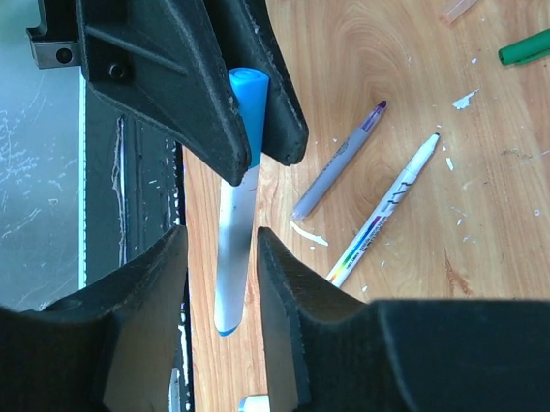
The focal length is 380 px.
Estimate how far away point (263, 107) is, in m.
0.113
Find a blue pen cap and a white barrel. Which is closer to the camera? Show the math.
Blue pen cap: at (249, 113), depth: about 11.0 cm
White barrel: at (235, 249), depth: about 14.2 cm
Comparison: 11.0 < 14.2
Closer: blue pen cap
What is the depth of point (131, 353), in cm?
7.3
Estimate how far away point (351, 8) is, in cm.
29.3
